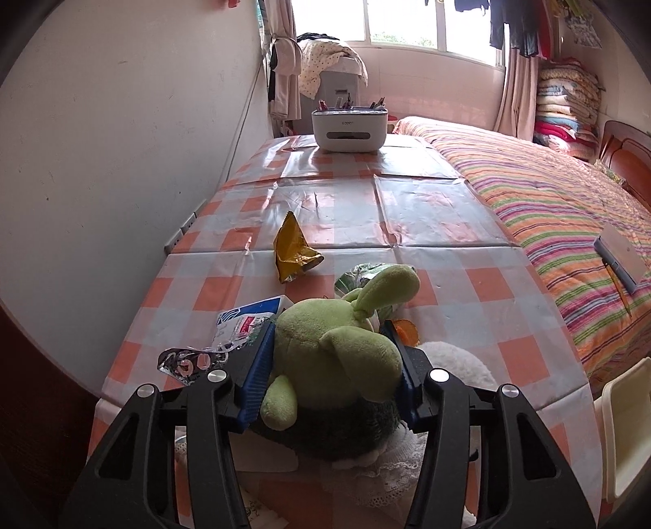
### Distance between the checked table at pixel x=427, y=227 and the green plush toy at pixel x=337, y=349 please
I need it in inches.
Approx. 12.7 in

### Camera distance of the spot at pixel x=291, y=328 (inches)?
Approx. 4.1 in

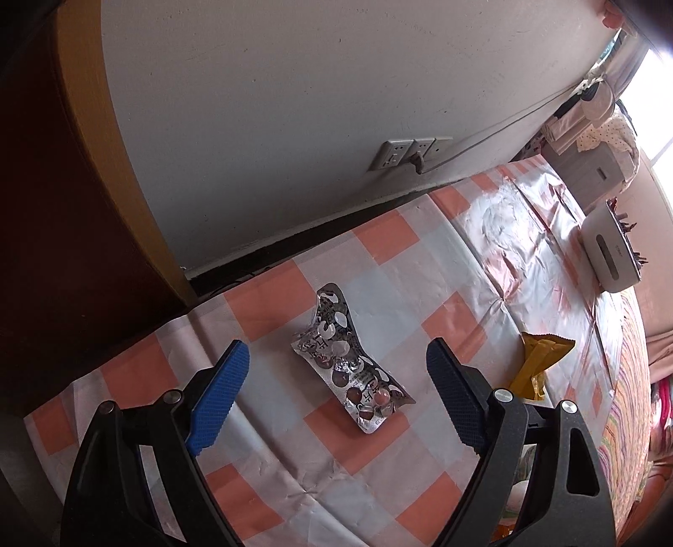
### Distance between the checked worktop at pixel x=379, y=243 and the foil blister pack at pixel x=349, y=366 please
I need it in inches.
Approx. 4.1 in

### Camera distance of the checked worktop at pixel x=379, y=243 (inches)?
Approx. 8.4 in

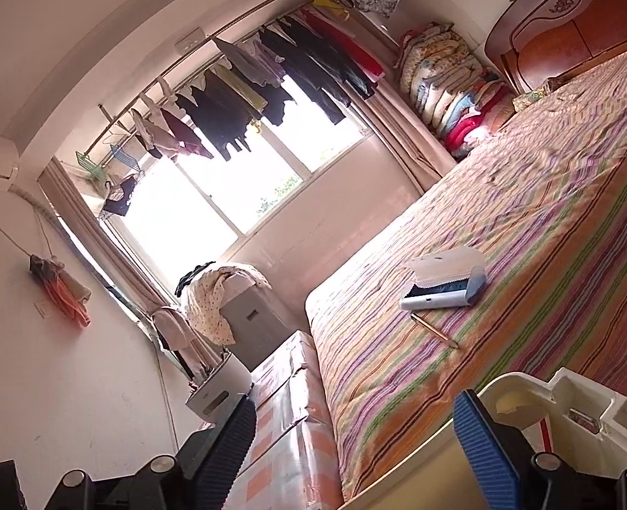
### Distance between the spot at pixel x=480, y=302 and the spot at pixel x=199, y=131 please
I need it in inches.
Approx. 99.6 in

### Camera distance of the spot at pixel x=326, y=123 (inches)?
Approx. 116.8 in

